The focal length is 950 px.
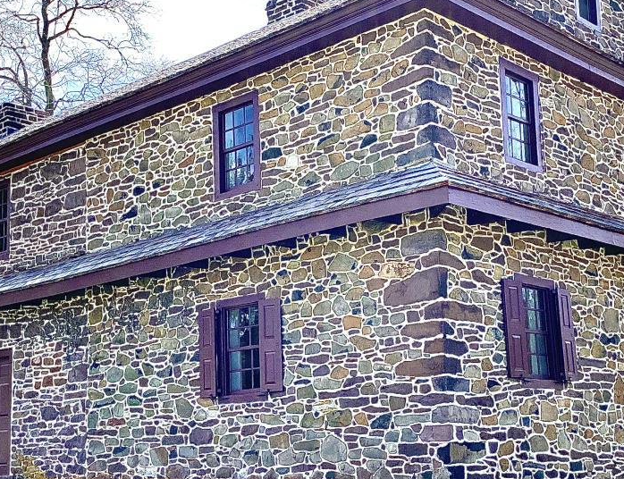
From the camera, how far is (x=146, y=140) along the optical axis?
14.9 meters

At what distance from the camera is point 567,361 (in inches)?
470

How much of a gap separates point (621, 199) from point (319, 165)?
5008 mm

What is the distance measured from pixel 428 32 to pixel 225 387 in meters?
5.26

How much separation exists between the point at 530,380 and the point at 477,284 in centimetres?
139

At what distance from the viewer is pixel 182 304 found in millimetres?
13401

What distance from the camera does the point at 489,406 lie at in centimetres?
1061

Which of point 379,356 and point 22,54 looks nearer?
point 379,356

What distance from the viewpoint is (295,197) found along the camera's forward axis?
40.7 ft

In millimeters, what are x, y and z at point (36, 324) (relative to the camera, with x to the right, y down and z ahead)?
(-4564, 1413, 15686)

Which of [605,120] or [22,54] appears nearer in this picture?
[605,120]

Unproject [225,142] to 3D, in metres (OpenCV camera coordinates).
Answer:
(-1.25, -1.40, 13.79)

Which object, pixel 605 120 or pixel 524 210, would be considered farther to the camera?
pixel 605 120

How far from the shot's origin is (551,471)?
37.0ft

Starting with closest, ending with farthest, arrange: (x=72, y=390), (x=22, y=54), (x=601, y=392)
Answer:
1. (x=601, y=392)
2. (x=72, y=390)
3. (x=22, y=54)

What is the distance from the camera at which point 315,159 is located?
12299mm

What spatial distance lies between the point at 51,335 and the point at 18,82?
52.8ft

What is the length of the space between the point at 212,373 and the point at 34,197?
5.91m

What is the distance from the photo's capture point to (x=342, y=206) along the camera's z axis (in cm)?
1071

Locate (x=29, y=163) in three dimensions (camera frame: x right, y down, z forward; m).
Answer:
(-5.00, -1.35, 16.86)

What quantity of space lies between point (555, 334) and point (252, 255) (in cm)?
401

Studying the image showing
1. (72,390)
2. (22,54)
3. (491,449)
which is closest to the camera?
(491,449)

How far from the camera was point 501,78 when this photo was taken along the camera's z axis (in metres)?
12.4
